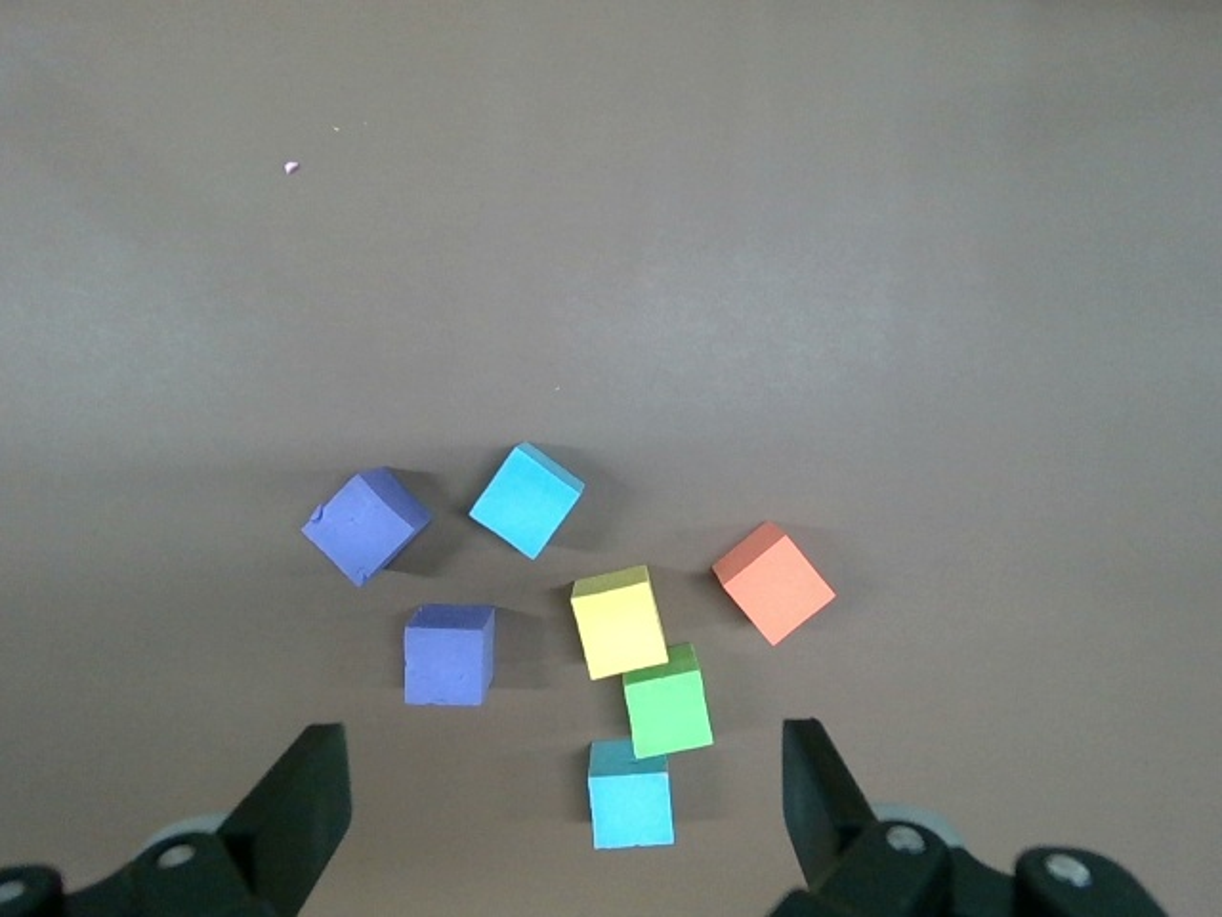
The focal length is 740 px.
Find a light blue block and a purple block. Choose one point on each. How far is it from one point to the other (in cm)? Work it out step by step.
Light blue block: at (527, 497), depth ≈ 52.9 cm
Purple block: at (367, 524), depth ≈ 52.6 cm
Difference in the image plane ≈ 11.6 cm
Depth difference = 52.9 − 52.6 = 0.3 cm
Total distance = √(difference in the image plane² + depth difference²) = √(11.6² + 0.3²) = 11.6 cm
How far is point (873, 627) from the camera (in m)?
0.598
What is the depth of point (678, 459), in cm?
58.7
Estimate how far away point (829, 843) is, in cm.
11.6
